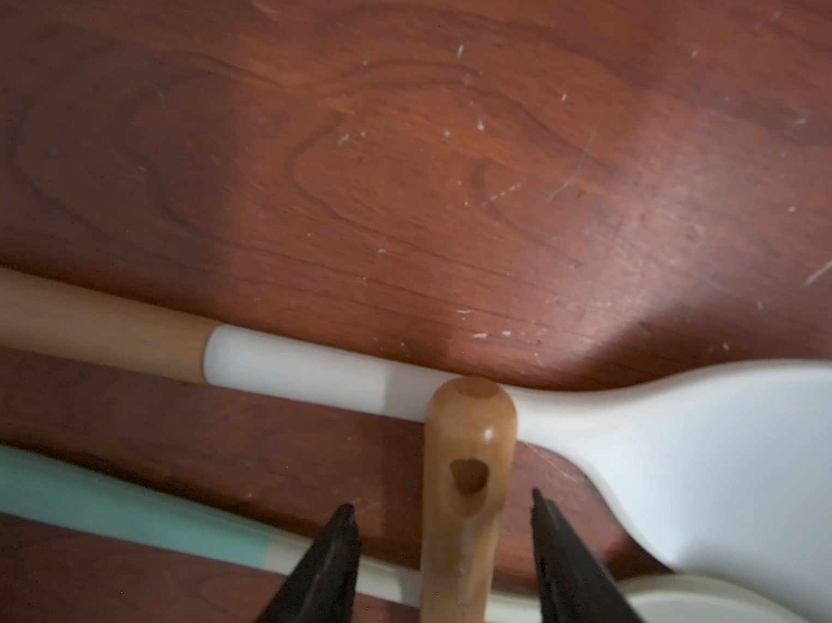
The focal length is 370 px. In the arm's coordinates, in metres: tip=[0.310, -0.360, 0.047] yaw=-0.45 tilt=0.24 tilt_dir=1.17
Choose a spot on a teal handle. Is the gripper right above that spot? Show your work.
Teal handle: pixel (42, 490)
Where the gripper would land: (449, 514)
Gap right in the picture ~ -0.138 m
Gap up in the picture ~ -0.011 m (measured in the arm's xy plane; from this camera angle, the point appears above the landing spot)
Picture right, in the arm's axes = (cos(yaw), sin(yaw)) = (cos(-0.45), sin(-0.45)) = (0.900, -0.435)
Picture up, in the arm's axes = (-sin(yaw), cos(yaw)) = (0.435, 0.900)
Move = gap right * picture right + gap up * picture up = -0.138 * (0.900, -0.435) + (-0.011) * (0.435, 0.900) = (-0.129, 0.050) m
Target = tip + move = (0.310, -0.360) + (-0.129, 0.050) = (0.181, -0.310) m
Distance to move = sqrt((-0.129)**2 + 0.050**2) = 0.138 m
Lined up (within 0.02 m)? 0.138 >= 0.02, so no
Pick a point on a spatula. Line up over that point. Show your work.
Spatula: pixel (789, 477)
Where the gripper would land: (449, 514)
Gap right in the picture ~ 0.103 m
Gap up in the picture ~ -0.001 m
Picture right, in the arm's axes = (cos(yaw), sin(yaw)) = (cos(-0.45), sin(-0.45)) = (0.900, -0.435)
Picture up, in the arm's axes = (-sin(yaw), cos(yaw)) = (0.435, 0.900)
Move = gap right * picture right + gap up * picture up = 0.103 * (0.900, -0.435) + (-0.001) * (0.435, 0.900) = (0.092, -0.046) m
Target = tip + move = (0.310, -0.360) + (0.092, -0.046) = (0.402, -0.406) m
Distance to move = sqrt(0.092**2 + (-0.046)**2) = 0.103 m
Lined up already (within 0.02 m)? 0.103 >= 0.02, so no
